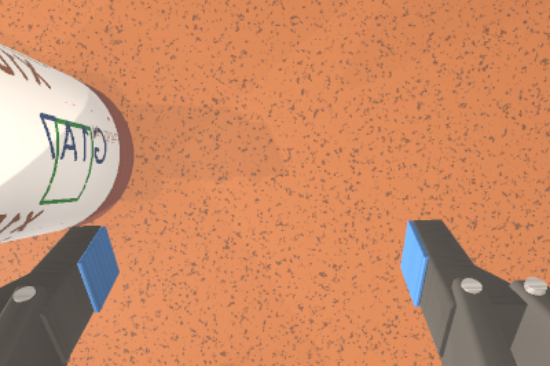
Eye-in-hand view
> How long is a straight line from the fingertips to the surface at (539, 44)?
The Euclidean distance from the gripper fingertips to the surface at (539, 44) is 0.15 m.
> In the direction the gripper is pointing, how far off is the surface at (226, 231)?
The along-axis distance from the fingertips to the surface at (226, 231) works out to 0.05 m.
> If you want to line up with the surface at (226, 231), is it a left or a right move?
For alignment with the surface at (226, 231), the direction of travel is left.
